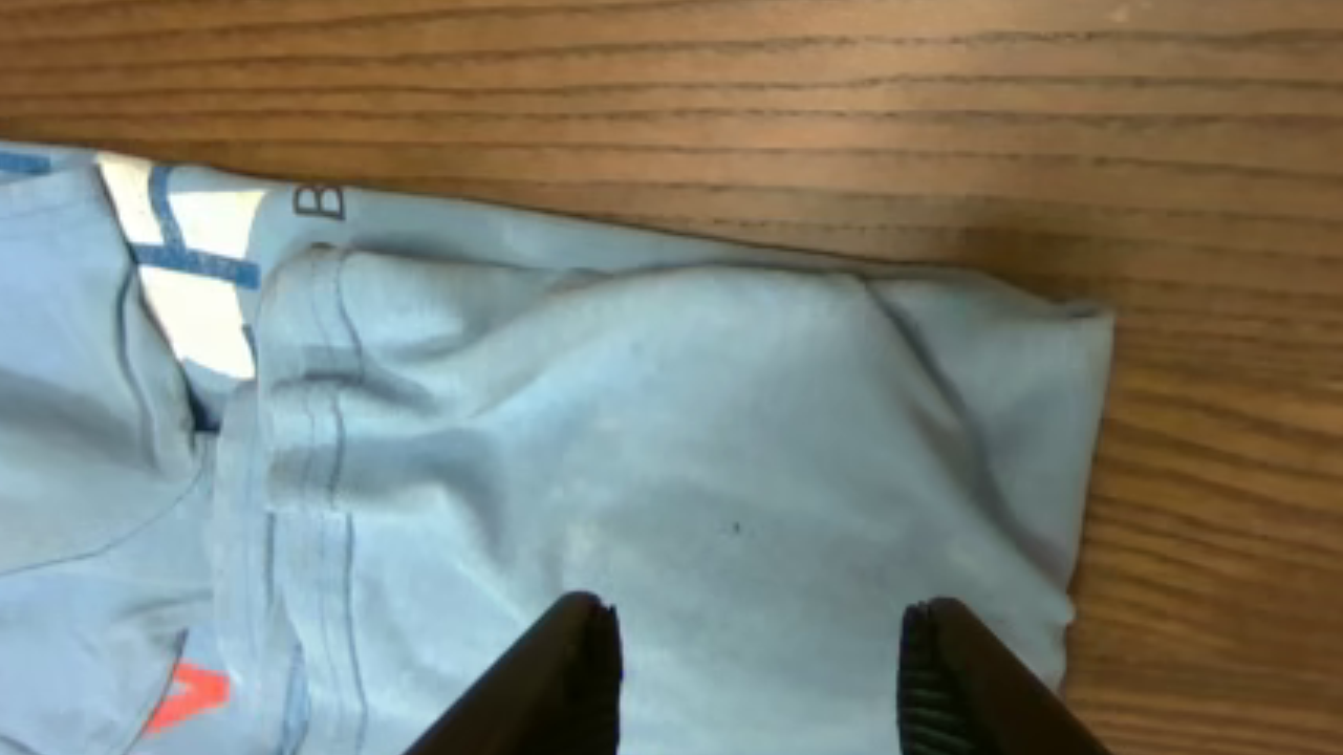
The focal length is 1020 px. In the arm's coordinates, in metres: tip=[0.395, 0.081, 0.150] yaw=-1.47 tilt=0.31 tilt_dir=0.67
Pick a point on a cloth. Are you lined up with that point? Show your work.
Cloth: at (501, 404)
Where the gripper would land: (865, 324)
Gap right in the image ≈ -0.092 m
Gap up in the image ≈ -0.026 m
Image right, in the arm's axes = (cos(yaw), sin(yaw)) = (cos(-1.47), sin(-1.47)) = (0.101, -0.995)
Image up, in the arm's axes = (-sin(yaw), cos(yaw)) = (0.995, 0.101)
Move = gap right · image right + gap up · image up = -0.092 · (0.101, -0.995) + (-0.026) · (0.995, 0.101) = (-0.035, 0.089) m
Target = tip + move = (0.395, 0.081) + (-0.035, 0.089) = (0.360, 0.170) m
Distance to move = √((-0.035)² + 0.089²) = 0.096 m
Lined up (within 0.02 m)? 0.096 ≥ 0.02, so no
